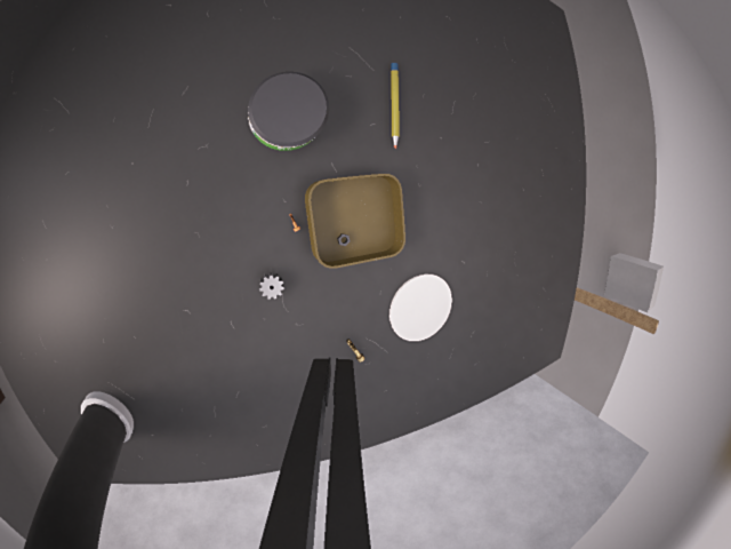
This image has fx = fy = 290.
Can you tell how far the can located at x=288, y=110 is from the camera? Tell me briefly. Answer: About 255 mm.
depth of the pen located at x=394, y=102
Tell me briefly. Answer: 315 mm from the camera.
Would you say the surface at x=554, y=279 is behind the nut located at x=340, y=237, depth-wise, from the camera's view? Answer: yes
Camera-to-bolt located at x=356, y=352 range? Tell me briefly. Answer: About 391 mm.
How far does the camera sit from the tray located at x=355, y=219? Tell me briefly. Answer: Approximately 345 mm.
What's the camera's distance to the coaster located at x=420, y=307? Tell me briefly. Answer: The camera is 414 mm from the coaster located at x=420, y=307.
